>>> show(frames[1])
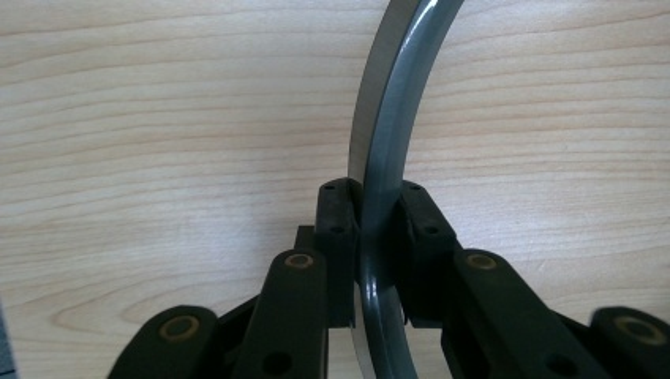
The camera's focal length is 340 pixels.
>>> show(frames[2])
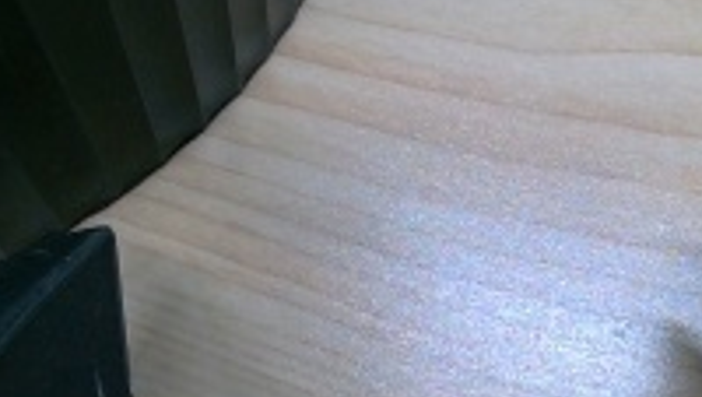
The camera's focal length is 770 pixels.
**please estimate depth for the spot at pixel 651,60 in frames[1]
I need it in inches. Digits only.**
6.3

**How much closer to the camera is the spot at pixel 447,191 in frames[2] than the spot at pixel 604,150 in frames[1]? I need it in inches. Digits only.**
2.0

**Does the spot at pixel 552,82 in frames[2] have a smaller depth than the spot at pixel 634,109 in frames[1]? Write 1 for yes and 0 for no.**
1

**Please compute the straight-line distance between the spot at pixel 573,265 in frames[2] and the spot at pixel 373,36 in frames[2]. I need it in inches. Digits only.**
2.0

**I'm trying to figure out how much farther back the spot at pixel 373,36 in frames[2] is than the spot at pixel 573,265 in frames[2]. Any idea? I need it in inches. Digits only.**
0.8

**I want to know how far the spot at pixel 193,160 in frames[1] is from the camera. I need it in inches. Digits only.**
5.7

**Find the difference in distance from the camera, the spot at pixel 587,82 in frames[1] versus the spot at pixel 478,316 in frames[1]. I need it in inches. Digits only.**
3.8

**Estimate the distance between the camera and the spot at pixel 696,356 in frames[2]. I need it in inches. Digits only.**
4.0

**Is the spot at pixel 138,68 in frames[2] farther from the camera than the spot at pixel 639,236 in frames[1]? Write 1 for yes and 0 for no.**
0

